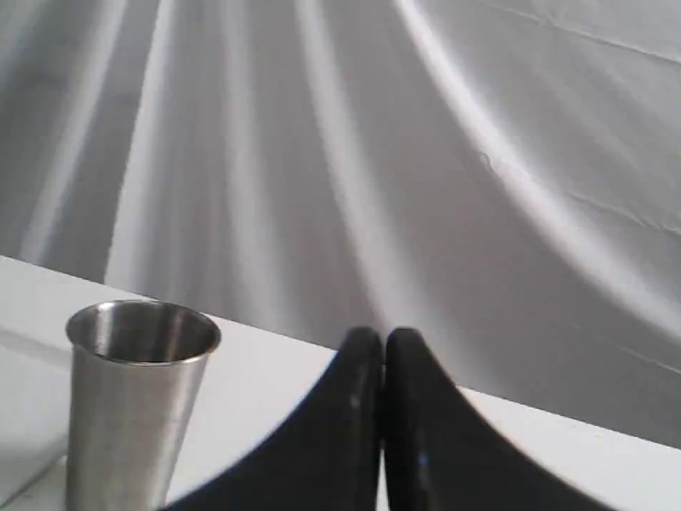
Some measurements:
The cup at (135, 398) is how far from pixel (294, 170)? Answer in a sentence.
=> Measured point to point, pixel (294, 170) and the cup at (135, 398) are 48.5 centimetres apart.
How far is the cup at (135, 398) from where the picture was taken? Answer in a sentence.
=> The cup at (135, 398) appears at a camera distance of 35.6 centimetres.
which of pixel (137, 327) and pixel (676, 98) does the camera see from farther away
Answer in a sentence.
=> Of pixel (137, 327) and pixel (676, 98), the one sitting further away is pixel (676, 98).
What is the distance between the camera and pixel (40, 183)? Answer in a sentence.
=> The distance between the lens and pixel (40, 183) is 82.7 centimetres.
